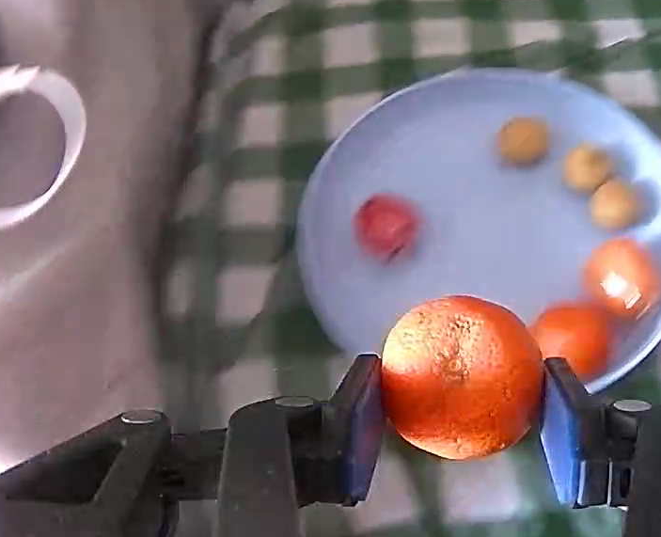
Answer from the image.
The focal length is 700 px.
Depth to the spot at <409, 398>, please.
13.2 cm

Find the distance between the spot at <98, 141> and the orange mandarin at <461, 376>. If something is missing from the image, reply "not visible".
21.4 cm

